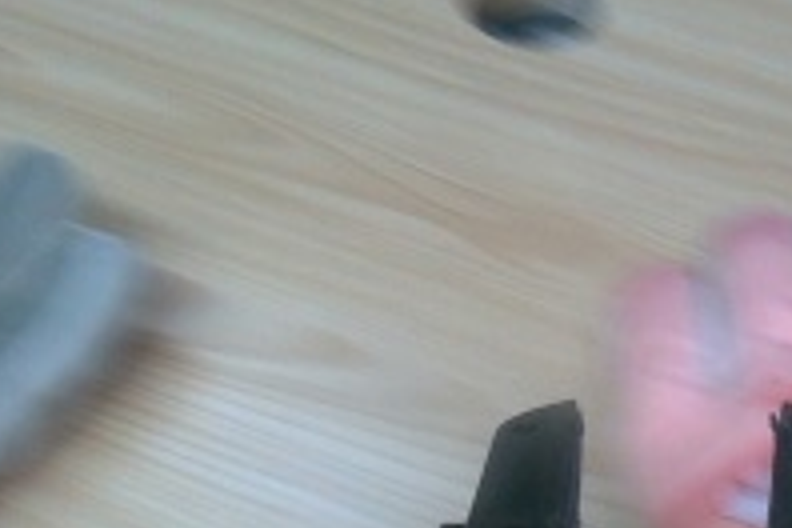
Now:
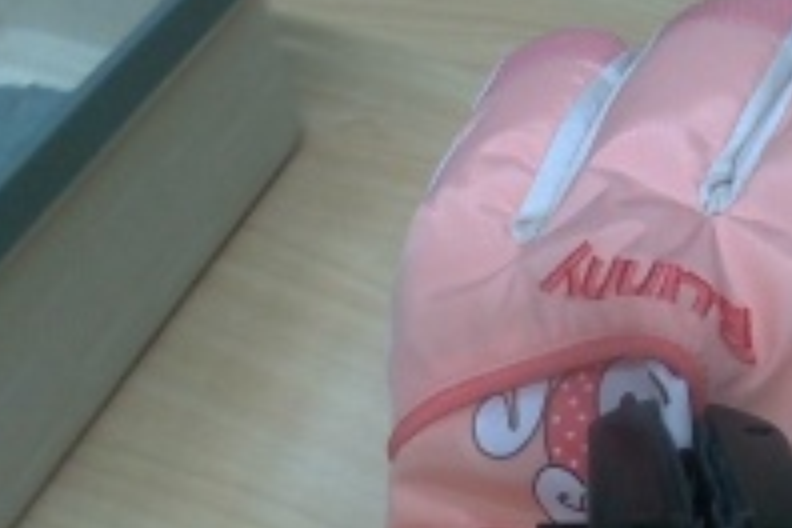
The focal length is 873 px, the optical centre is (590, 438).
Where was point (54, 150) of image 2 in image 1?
out of view
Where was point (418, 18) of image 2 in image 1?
out of view
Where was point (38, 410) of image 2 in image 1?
out of view
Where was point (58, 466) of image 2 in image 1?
out of view
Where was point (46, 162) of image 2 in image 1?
out of view
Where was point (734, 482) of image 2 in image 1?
on the gripper
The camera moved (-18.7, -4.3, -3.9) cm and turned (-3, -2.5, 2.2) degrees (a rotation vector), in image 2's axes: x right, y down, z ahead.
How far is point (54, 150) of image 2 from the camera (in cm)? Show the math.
Match in image 1: out of view, so can't triangulate
Estimated depth ~ 22.4 cm
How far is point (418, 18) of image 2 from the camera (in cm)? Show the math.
Match in image 1: out of view, so can't triangulate
Estimated depth ~ 38.0 cm
